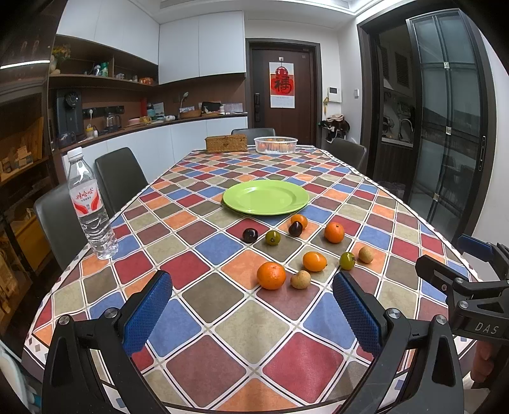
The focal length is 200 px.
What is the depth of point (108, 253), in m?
0.305
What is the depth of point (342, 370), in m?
0.143
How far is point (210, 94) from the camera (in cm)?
202.3
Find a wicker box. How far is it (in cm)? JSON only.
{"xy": [226, 142], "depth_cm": 111.5}
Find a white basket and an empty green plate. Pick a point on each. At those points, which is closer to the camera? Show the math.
White basket: at (276, 145), depth ≈ 100.9 cm
Empty green plate: at (266, 196), depth ≈ 52.2 cm
Comparison: 52.2 < 100.9
Closer: empty green plate
